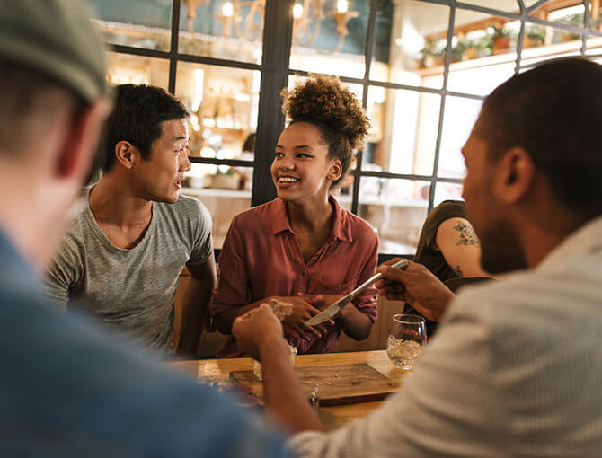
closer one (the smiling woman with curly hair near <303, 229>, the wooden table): The wooden table.
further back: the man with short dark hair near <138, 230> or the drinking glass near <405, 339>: The man with short dark hair.
